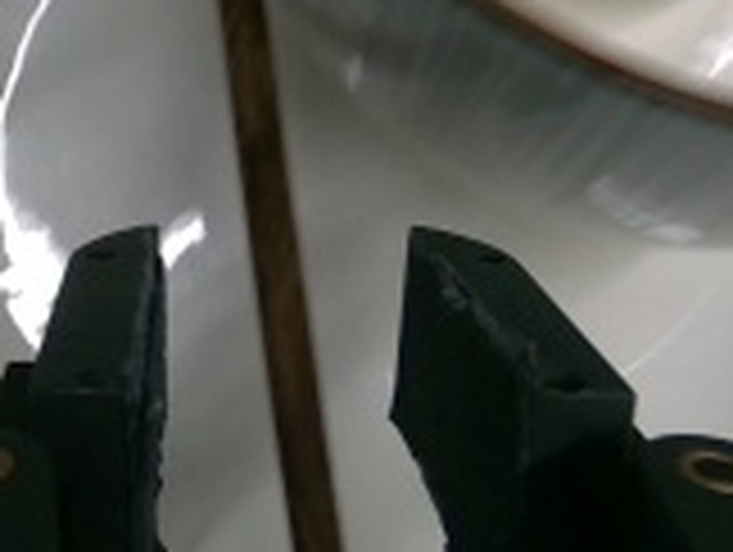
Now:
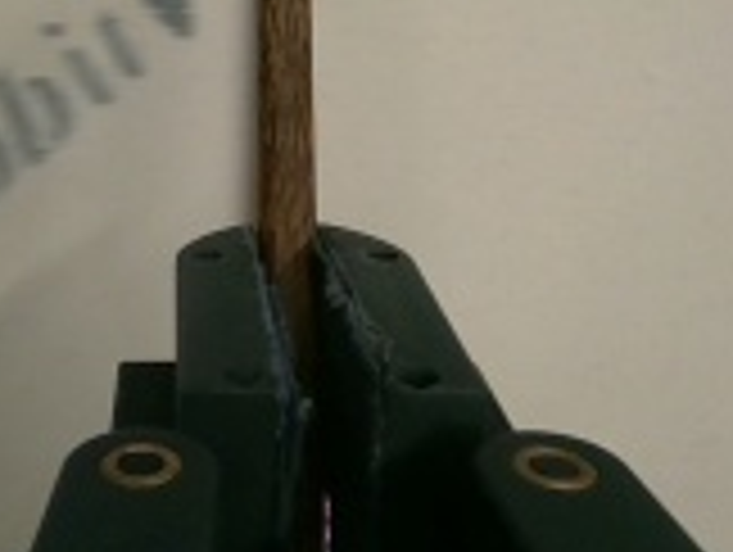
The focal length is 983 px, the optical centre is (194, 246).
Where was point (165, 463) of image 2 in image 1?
on the gripper
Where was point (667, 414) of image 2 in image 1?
out of view
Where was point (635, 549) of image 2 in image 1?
on the gripper
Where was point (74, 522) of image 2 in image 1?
on the gripper
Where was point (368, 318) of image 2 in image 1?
on the gripper
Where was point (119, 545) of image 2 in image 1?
on the gripper
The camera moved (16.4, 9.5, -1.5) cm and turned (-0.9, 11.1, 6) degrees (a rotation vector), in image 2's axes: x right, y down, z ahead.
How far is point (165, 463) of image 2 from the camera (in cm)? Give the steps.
Same point in image 1: it moves with the camera, so can't triangulate
Depth ~ 7.1 cm
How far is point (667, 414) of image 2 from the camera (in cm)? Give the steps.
Same point in image 1: out of view, so can't triangulate
Depth ~ 16.3 cm
